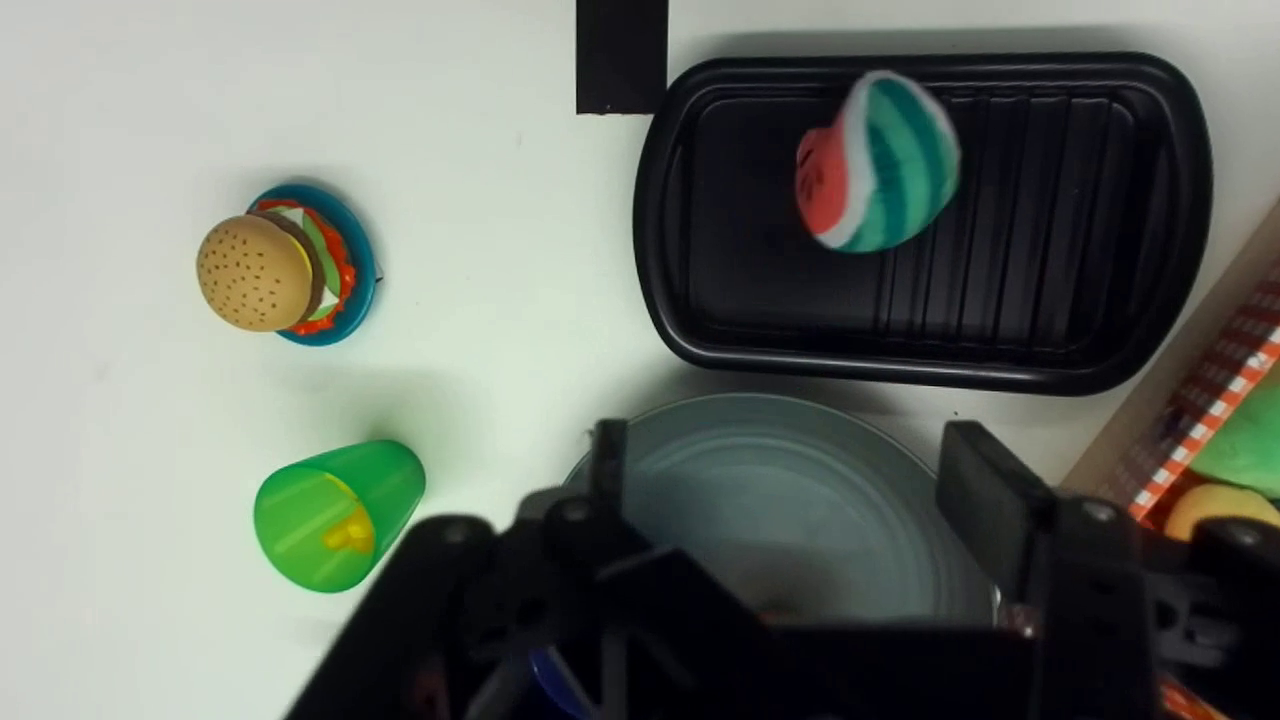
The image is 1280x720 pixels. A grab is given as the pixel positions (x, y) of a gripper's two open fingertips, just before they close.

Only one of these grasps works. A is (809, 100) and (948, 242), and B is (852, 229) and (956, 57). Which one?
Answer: A

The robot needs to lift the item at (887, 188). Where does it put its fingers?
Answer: [[868, 263], [873, 56]]

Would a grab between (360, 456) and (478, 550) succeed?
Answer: No

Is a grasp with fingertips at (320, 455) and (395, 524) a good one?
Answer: No

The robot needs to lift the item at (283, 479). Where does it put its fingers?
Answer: [[302, 446], [390, 566]]

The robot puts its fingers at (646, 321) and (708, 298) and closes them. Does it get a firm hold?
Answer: Yes

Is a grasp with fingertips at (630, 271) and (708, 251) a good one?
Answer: Yes

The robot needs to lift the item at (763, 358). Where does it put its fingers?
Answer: [[933, 408], [948, 314]]

